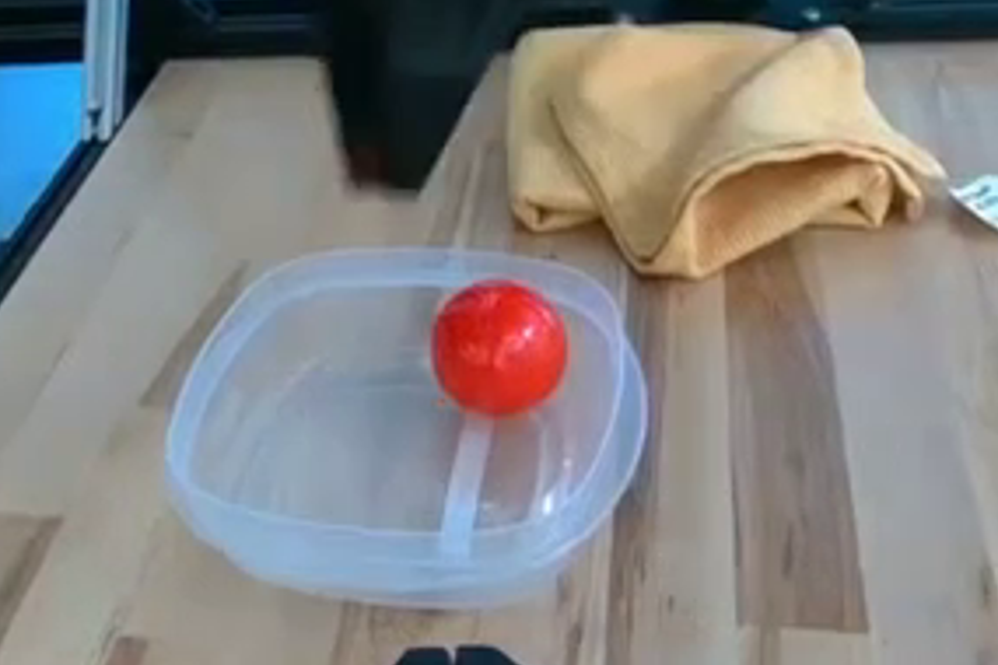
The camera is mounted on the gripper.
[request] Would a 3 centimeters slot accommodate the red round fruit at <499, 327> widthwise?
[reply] nope
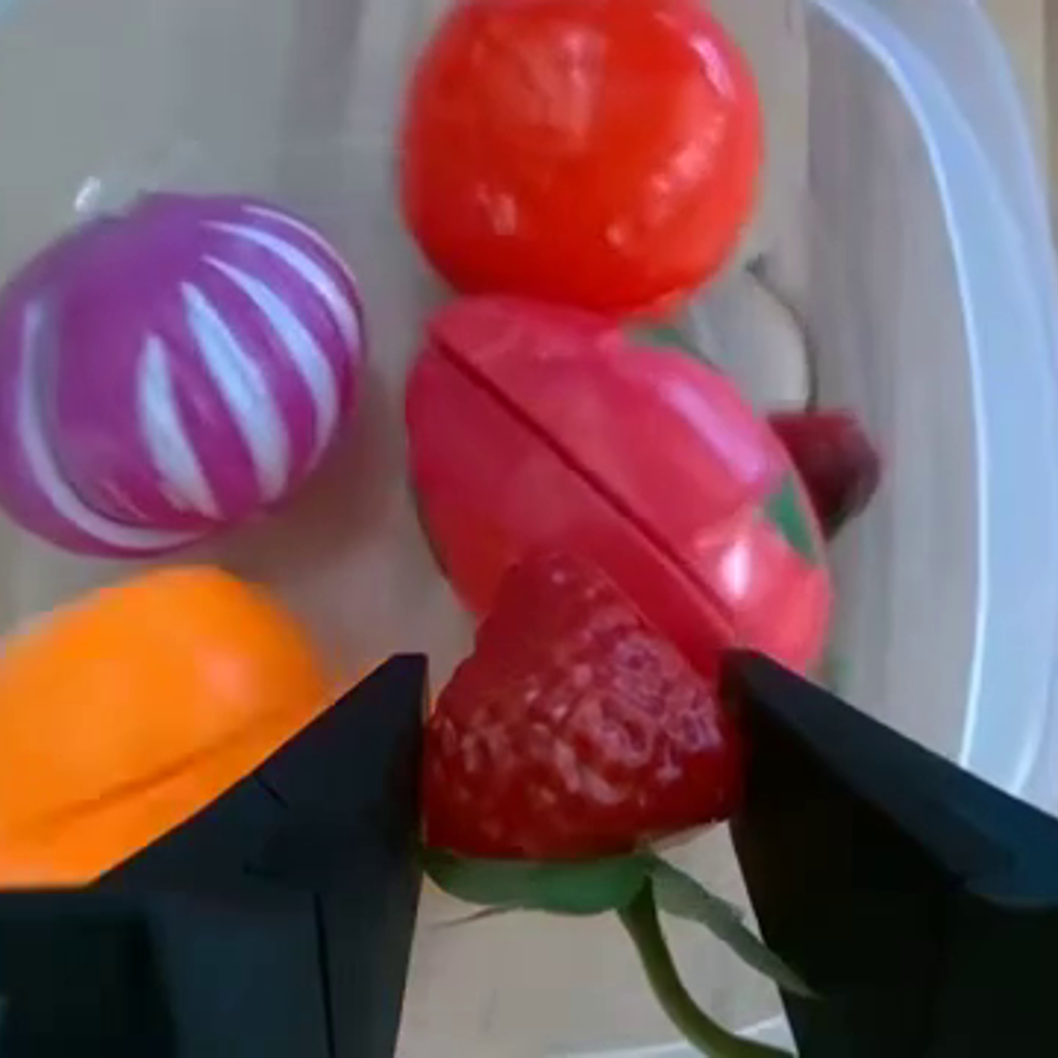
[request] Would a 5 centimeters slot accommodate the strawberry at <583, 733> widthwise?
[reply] yep
